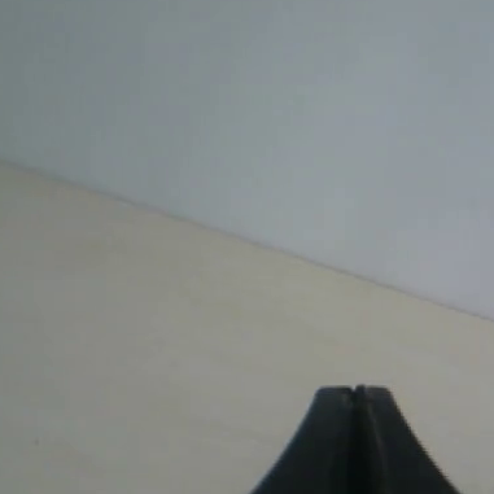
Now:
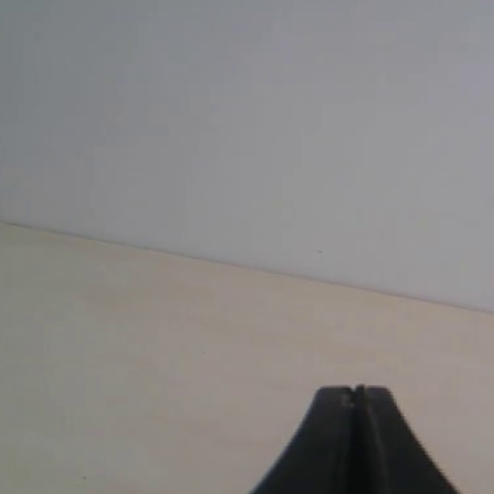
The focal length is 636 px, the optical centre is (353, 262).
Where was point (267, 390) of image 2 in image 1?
[225, 367]
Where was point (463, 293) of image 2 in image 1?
[430, 286]
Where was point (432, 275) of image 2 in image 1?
[402, 265]
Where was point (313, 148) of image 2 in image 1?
[301, 124]
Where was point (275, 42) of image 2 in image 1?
[277, 11]
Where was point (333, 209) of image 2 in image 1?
[314, 187]
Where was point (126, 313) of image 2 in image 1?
[92, 268]
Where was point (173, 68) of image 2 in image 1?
[168, 21]
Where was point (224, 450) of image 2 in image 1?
[176, 426]
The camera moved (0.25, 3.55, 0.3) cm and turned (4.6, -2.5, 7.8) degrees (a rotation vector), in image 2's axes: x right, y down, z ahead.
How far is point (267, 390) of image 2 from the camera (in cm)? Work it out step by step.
In image 1: (225, 367)
Lens distortion: small
Corrected for the turn = (225, 367) rotated by (-4.6, 2.5, -7.8) degrees = (271, 434)
Shift in y = 434 - 390 = 44 px
Pixels from centre = 434 - 262 = 172 px
Depth = (focal length × move down - pixels from centre × move ahead) / shift = (636 × 3.55 - 172 × 0.3) / 44 = (2257.8 - 51.6) / 44 = 2206.2 / 44 = 50.1 cm
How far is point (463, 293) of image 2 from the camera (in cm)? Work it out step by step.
In image 1: (430, 286)
Lens distortion: small
Corrected for the turn = (430, 286) rotated by (-4.6, 2.5, -7.8) degrees = (465, 325)
Shift in y = 325 - 293 = 32 px
Pixels from centre = 325 - 262 = 63 px
Depth = (focal length × move down - pixels from centre × move ahead) / shift = (636 × 3.55 - 63 × 0.3) / 32 = (2257.8 - 18.9) / 32 = 2238.9 / 32 = 70.0 cm
